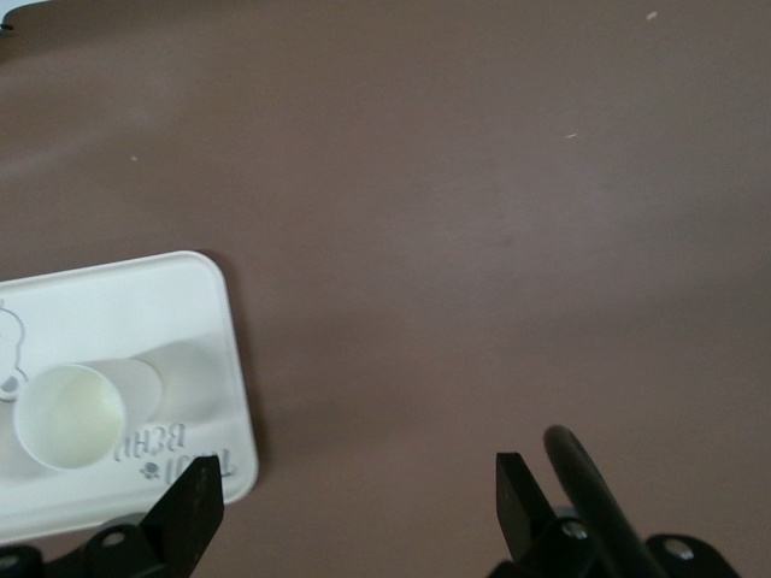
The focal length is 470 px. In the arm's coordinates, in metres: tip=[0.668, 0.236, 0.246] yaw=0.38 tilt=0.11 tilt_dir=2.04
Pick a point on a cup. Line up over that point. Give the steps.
Cup: pixel (74, 412)
Where the gripper would land: (376, 356)
Error right in the picture ≈ -0.244 m
Error up in the picture ≈ -0.037 m
Picture right, in the arm's axes = (cos(yaw), sin(yaw)) = (cos(0.38), sin(0.38)) = (0.929, 0.371)
Picture up, in the arm's axes = (-sin(yaw), cos(yaw)) = (-0.371, 0.929)
Move = error right × picture right + error up × picture up = -0.244 × (0.929, 0.371) + (-0.037) × (-0.371, 0.929) = (-0.213, -0.125) m
New position = tip + move = (0.668, 0.236) + (-0.213, -0.125) = (0.455, 0.111) m
Distance to move = √((-0.213)² + (-0.125)²) = 0.247 m
Lined up to begin with (within 0.02 m)? 0.247 ≥ 0.02, so no
